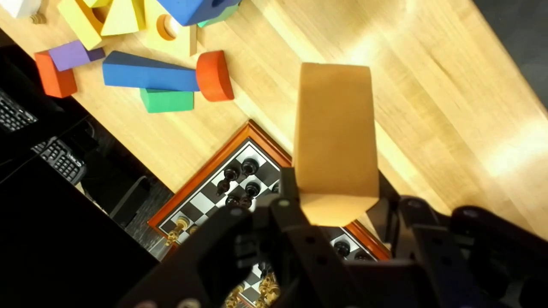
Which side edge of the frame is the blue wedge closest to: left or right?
left
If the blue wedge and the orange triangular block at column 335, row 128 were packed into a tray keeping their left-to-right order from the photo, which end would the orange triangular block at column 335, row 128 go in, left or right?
right
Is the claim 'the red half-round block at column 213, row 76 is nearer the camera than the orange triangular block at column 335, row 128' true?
no
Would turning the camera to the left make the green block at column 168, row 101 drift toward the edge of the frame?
no
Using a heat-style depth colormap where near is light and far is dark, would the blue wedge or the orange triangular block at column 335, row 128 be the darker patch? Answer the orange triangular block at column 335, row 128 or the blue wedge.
the blue wedge
